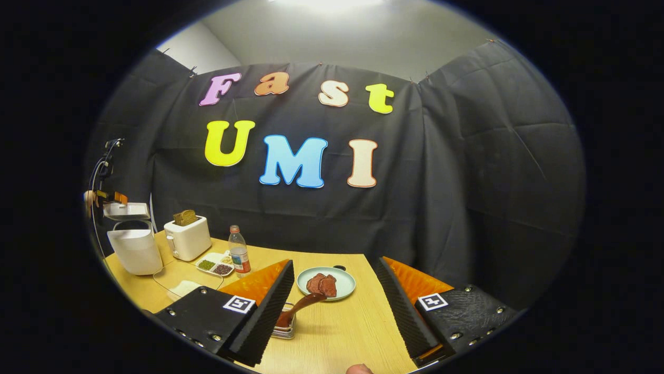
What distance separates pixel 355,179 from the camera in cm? 97.0 cm
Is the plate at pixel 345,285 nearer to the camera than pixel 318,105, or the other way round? The plate at pixel 345,285
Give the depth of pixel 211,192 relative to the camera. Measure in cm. 85.3 cm
